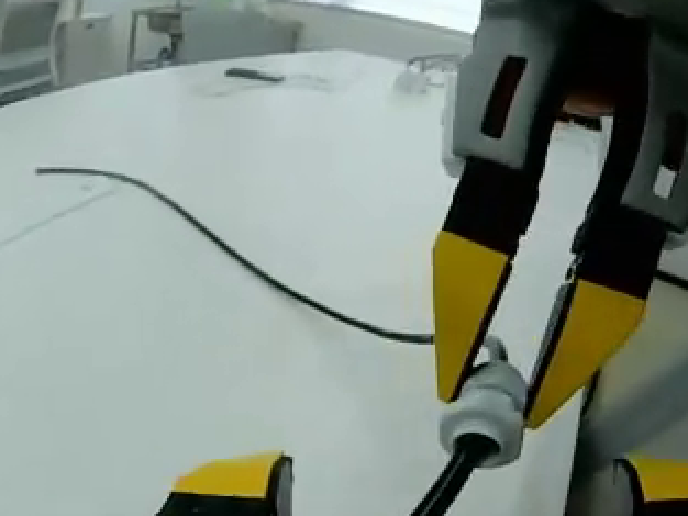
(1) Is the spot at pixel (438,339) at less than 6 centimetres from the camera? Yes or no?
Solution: No.
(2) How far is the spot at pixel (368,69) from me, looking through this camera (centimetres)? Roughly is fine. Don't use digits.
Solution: One hundred sixty-three centimetres.
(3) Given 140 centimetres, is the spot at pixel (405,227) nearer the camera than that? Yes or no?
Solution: Yes.
